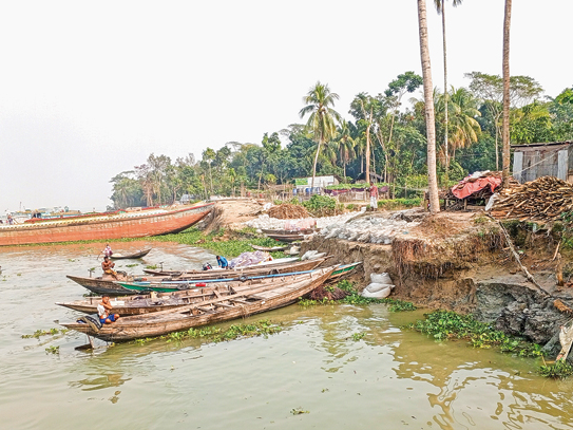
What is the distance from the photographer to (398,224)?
563 inches

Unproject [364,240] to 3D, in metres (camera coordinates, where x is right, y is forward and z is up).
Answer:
(2.84, 13.90, -0.91)

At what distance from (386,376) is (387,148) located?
3285cm

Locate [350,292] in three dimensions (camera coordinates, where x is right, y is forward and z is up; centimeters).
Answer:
(210, 1249, -249)

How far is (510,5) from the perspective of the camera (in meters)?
12.8

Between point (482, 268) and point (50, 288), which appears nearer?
point (482, 268)

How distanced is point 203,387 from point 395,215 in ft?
38.8

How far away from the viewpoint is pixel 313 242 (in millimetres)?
17705

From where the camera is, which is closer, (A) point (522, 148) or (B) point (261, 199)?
(A) point (522, 148)

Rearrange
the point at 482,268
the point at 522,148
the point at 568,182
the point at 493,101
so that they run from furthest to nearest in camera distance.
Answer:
the point at 493,101, the point at 522,148, the point at 568,182, the point at 482,268

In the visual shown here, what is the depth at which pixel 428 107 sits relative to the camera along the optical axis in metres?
13.4

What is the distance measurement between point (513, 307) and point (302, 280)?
19.8 feet

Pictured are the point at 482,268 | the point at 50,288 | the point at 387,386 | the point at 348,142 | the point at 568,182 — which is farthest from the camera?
the point at 348,142

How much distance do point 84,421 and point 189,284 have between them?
21.2 ft

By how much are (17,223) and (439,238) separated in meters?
37.4

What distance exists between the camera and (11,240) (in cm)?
3469

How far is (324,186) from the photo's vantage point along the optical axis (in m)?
43.3

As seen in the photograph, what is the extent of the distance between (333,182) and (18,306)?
3570 centimetres

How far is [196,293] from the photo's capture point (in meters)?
12.1

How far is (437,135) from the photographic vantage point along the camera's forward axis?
33.2 metres

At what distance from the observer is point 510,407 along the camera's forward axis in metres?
5.62

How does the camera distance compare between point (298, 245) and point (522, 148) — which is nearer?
point (522, 148)

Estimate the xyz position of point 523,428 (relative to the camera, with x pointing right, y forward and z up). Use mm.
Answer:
(3253, 5132, -2917)
